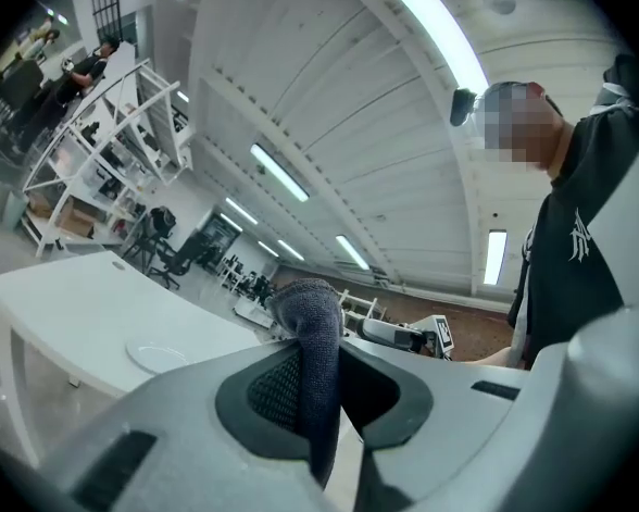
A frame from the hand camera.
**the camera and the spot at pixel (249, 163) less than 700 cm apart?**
yes

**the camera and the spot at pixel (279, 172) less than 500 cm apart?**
yes

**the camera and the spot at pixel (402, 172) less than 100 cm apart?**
no

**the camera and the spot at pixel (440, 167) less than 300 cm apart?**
yes

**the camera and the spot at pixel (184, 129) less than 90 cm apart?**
no

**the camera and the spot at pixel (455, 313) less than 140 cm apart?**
no

